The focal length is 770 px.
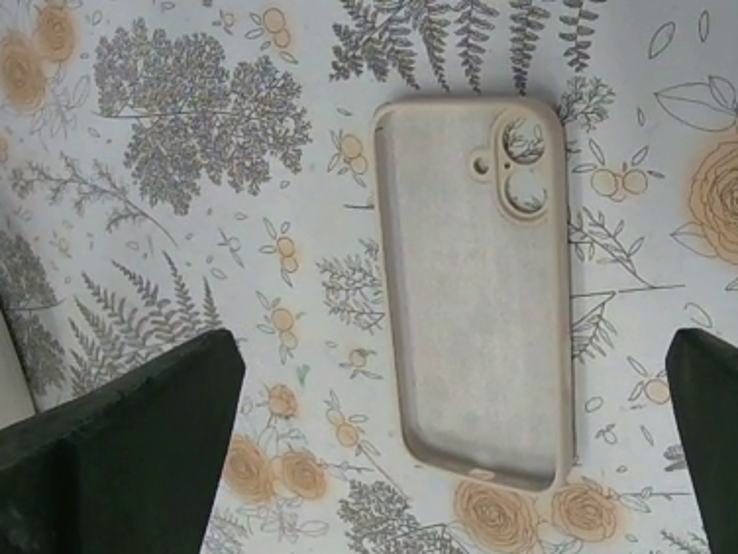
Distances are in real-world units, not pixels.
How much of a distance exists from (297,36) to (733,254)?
0.18 m

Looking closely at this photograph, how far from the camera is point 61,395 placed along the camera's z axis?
1.629 ft

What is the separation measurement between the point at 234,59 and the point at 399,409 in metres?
0.17

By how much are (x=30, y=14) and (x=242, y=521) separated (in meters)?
0.28

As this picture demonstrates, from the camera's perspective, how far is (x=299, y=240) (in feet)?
1.12

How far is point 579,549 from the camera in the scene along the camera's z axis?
306 millimetres

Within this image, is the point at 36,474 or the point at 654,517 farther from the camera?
the point at 654,517

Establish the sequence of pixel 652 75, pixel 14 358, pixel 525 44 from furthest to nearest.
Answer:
1. pixel 14 358
2. pixel 525 44
3. pixel 652 75

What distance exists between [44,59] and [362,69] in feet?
0.65

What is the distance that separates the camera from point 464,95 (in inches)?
10.75

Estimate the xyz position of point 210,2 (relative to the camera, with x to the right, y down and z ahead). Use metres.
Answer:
(-0.066, -0.116, 0.329)

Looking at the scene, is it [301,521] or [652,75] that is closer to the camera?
[652,75]

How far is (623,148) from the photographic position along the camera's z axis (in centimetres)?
24.5

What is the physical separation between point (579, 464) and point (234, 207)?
18.8 centimetres

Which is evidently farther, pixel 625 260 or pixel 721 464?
pixel 625 260

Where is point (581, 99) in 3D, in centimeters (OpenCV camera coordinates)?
(7.1, -5.9, 24.8)

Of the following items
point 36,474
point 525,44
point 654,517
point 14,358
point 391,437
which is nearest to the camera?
point 36,474

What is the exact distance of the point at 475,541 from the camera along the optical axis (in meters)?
0.34

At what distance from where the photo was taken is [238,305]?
0.38 m

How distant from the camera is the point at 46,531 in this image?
0.09m

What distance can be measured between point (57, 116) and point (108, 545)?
0.35 meters

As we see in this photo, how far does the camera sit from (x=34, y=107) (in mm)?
421

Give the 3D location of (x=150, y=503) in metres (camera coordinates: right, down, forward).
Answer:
(-0.031, 0.032, 0.113)
